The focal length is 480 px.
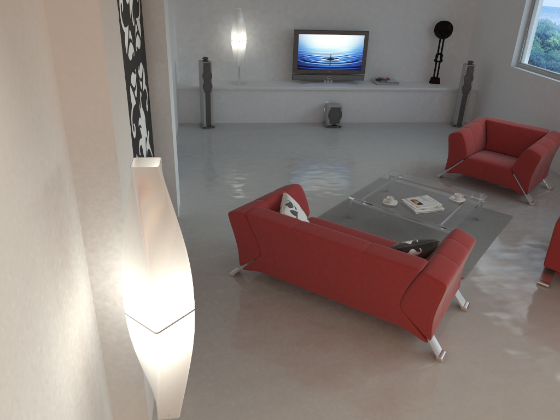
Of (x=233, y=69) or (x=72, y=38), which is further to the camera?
(x=233, y=69)

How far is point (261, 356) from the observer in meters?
3.47

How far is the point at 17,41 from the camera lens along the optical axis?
1.57 metres

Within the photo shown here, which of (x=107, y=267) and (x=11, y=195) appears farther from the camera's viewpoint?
(x=107, y=267)

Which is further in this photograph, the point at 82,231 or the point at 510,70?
the point at 510,70

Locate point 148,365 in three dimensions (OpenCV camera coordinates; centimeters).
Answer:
(-61, 73, 227)

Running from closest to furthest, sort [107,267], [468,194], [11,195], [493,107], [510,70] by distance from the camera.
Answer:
[11,195] → [107,267] → [468,194] → [510,70] → [493,107]

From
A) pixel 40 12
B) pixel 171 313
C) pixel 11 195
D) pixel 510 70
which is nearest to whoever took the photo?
pixel 11 195

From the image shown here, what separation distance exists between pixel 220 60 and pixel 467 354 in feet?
22.7

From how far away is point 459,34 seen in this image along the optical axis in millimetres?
9172

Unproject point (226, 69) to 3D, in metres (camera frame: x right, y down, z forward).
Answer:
(-0.98, -2.59, 8.91)

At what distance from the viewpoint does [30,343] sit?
1614mm

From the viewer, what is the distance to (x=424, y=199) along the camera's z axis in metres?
5.21

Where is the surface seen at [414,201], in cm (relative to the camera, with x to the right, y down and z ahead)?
(143, -9, 516)

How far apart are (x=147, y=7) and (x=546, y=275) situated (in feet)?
14.3

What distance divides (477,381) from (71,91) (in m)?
3.06

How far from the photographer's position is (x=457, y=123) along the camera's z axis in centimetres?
897

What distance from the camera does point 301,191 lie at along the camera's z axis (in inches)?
179

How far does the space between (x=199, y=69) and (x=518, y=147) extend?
5.04 meters

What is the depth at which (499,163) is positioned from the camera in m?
6.12

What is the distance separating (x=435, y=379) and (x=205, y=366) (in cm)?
158

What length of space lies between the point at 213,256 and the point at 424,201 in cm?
230

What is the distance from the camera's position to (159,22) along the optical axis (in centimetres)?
447
